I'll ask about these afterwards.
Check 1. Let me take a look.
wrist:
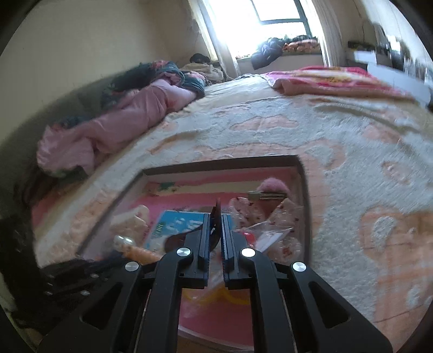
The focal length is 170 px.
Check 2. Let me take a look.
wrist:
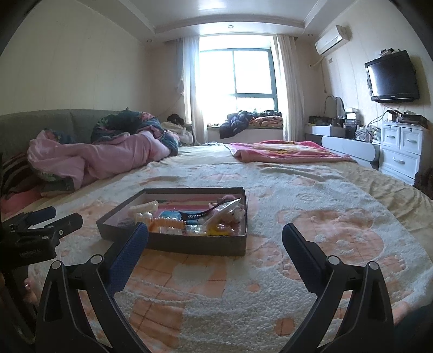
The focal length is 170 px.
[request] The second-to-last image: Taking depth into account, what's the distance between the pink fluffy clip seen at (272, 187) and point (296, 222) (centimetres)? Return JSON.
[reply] {"estimate_cm": 5.0}
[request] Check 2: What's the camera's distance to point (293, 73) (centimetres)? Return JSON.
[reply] {"estimate_cm": 232.7}
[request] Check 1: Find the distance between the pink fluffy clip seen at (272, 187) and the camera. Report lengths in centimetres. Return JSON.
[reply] {"estimate_cm": 18.2}
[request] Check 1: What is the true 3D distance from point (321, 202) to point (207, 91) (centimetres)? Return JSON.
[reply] {"estimate_cm": 129.5}
